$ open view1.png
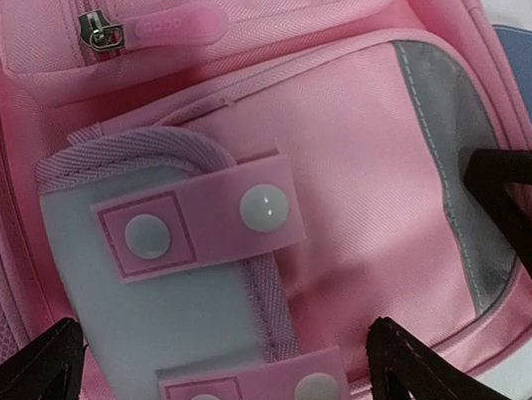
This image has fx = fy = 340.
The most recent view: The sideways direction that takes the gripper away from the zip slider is right.
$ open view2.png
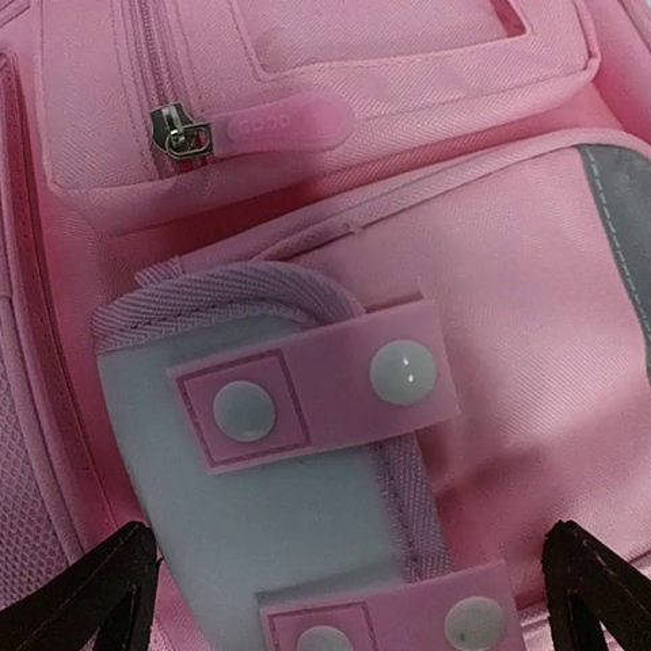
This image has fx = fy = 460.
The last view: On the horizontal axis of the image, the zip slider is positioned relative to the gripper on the left.
